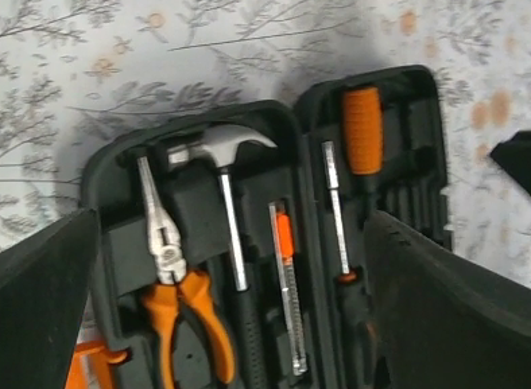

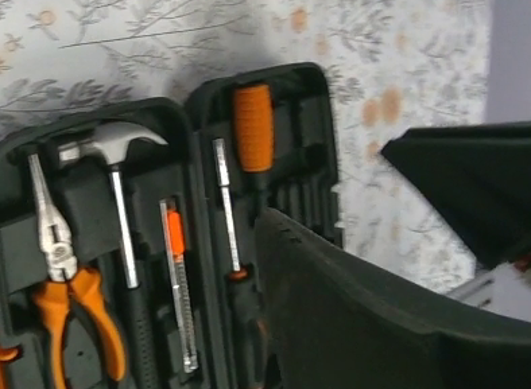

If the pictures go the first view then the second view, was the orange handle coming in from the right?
Yes
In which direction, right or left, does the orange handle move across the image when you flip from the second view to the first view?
Right
